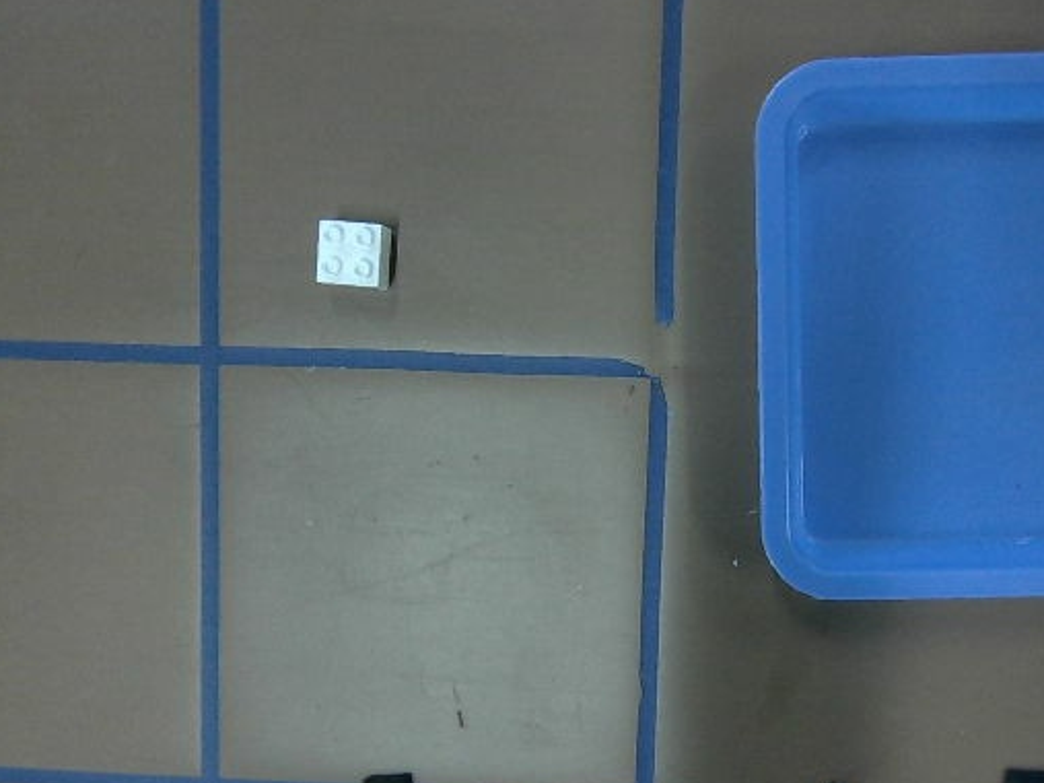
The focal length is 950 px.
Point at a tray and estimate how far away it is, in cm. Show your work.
Pixel: (787, 353)
Edge pixels: (1022, 53), (1031, 595)
Size in pixels = √((1031 − 1022)² + (595 − 53)²) = 542 px
Actual size ≈ 26.4 cm
Distance = focal length × actual size ÷ size in pixels = 950 × 26.4 ÷ 542 = 46.3 cm
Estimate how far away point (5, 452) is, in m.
0.518
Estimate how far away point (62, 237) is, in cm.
50.8
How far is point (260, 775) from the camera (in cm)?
53.1
